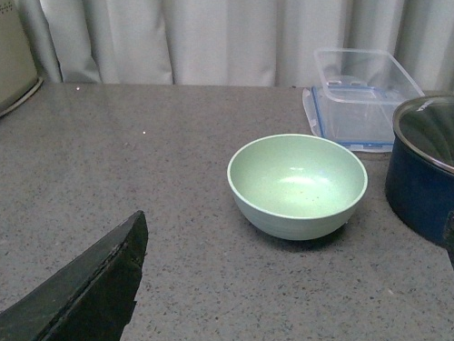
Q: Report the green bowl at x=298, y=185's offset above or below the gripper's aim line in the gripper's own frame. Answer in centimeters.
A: down: 18.5 cm
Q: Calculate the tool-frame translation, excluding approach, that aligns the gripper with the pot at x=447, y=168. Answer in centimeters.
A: right: 15.4 cm, down: 10.8 cm
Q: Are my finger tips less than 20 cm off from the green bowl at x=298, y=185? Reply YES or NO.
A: NO
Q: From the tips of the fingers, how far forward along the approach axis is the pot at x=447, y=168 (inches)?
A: around 7.1 in
